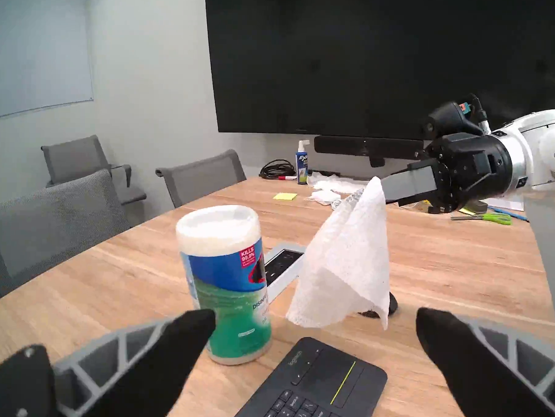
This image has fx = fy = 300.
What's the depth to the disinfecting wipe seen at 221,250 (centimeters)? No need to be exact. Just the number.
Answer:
35
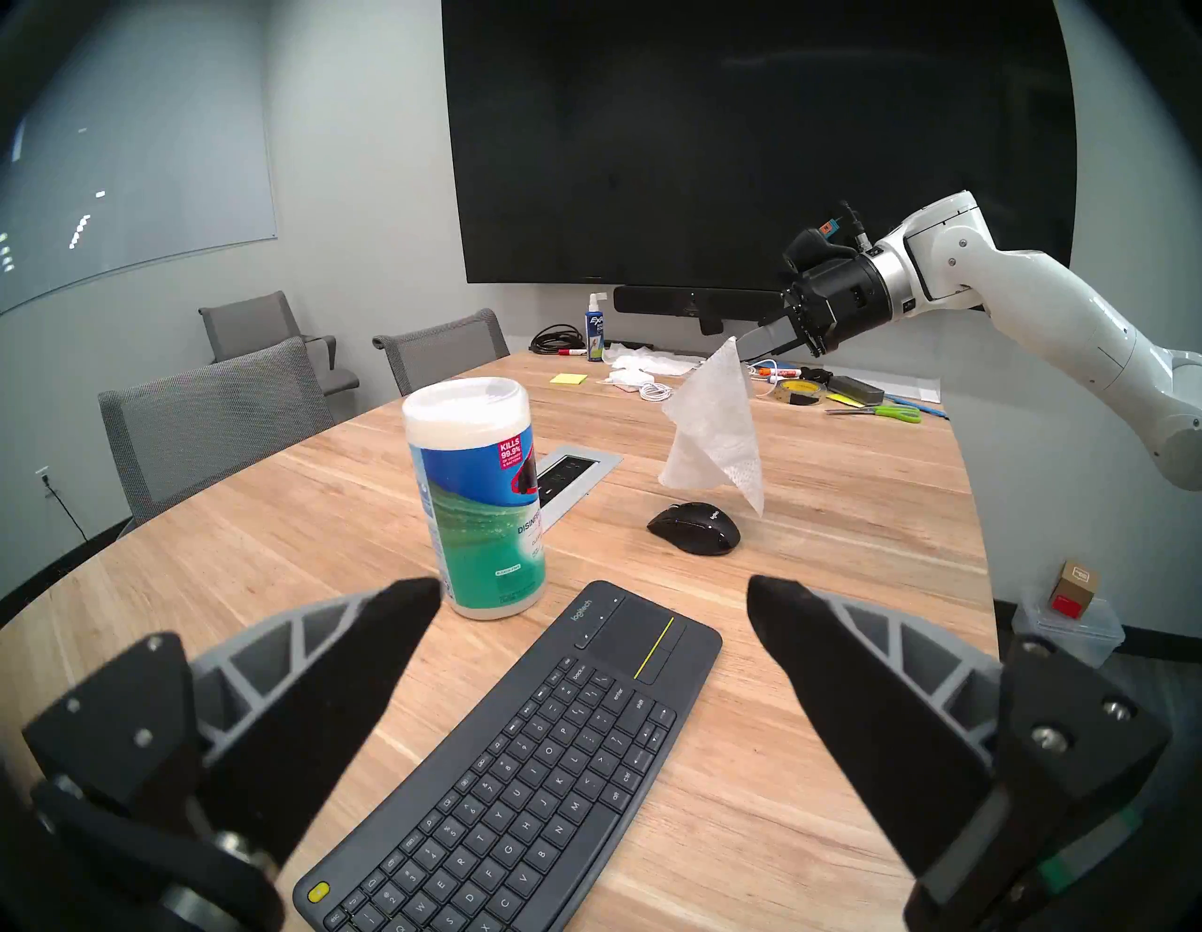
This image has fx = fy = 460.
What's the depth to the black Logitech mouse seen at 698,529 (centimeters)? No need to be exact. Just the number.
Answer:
51
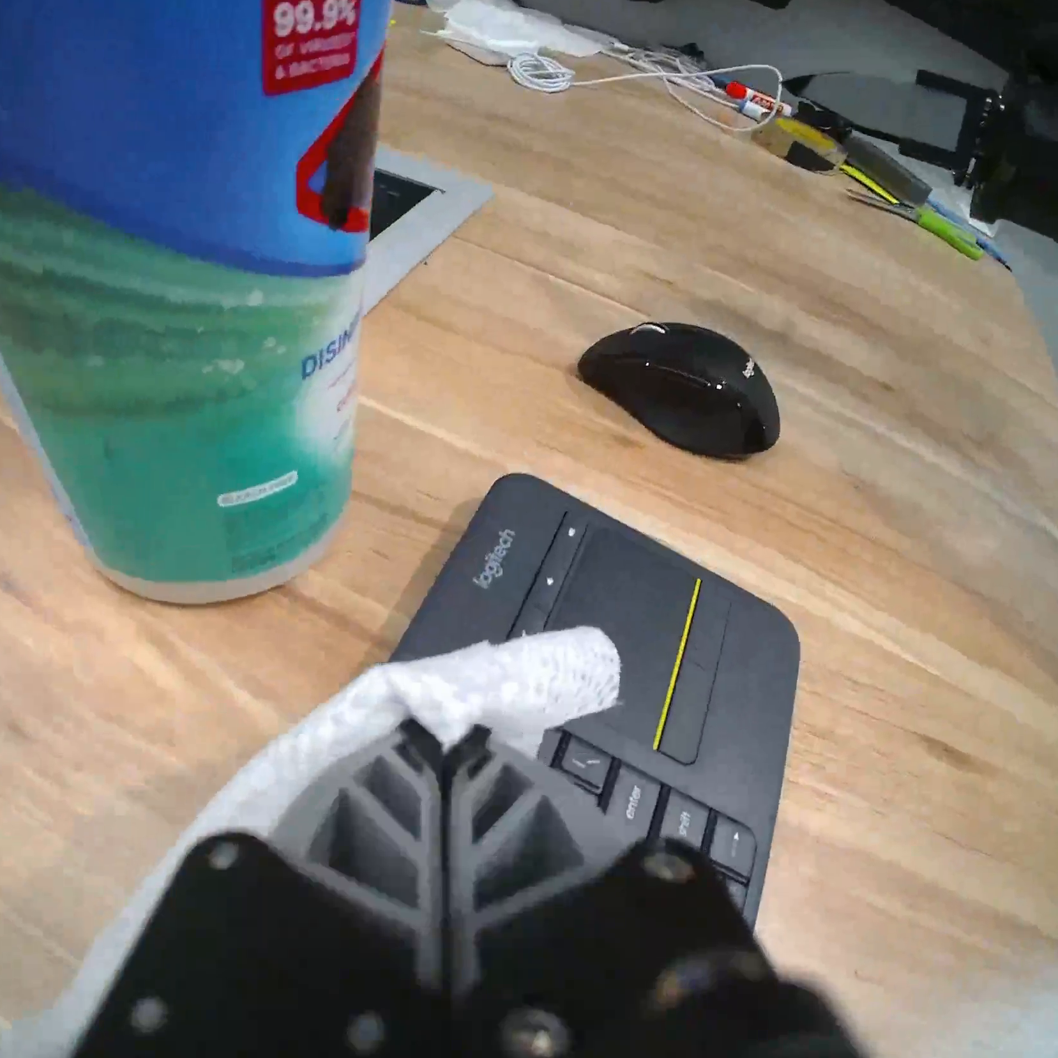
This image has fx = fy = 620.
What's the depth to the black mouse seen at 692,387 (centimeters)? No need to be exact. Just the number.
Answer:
29
